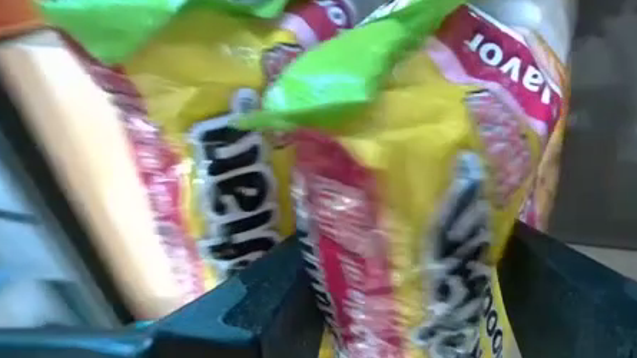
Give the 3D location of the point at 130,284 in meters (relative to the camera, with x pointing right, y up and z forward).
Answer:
(-0.138, -0.078, 0.365)

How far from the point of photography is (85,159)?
28.8cm

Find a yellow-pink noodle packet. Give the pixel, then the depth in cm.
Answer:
[408,179], 6.6 cm

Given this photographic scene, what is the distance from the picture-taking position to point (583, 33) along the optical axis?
13.7 cm

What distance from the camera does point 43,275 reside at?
0.353m

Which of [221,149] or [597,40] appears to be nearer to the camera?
[221,149]

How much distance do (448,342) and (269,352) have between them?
0.035 m

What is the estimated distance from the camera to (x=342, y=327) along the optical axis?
0.085 meters

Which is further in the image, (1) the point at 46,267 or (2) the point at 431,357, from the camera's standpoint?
(1) the point at 46,267

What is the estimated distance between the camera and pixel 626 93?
0.142m

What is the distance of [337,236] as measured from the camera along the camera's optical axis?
2.92 inches

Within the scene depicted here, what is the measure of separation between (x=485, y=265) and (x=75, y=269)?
32.7 cm

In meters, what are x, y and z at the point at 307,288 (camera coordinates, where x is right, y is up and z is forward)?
(-0.002, -0.018, 0.081)

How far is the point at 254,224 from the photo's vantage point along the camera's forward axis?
93 mm

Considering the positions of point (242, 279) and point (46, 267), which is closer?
point (242, 279)

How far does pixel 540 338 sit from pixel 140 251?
29.9 cm

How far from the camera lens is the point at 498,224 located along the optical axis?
0.250 feet

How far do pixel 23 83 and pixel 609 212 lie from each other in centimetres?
29.6
